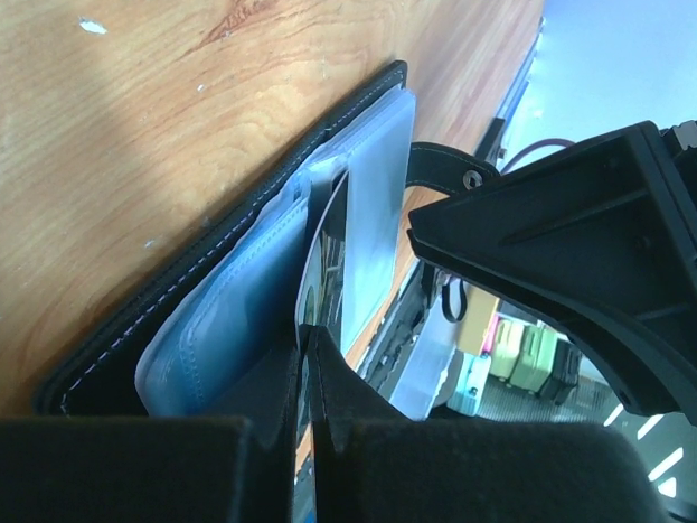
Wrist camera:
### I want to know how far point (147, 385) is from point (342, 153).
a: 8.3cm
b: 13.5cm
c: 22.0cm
a

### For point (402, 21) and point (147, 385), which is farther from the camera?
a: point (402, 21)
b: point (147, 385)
a

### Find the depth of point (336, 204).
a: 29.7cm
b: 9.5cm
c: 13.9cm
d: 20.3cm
c

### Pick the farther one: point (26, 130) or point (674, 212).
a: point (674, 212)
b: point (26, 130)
a

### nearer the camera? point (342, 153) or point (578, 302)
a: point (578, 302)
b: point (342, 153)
b

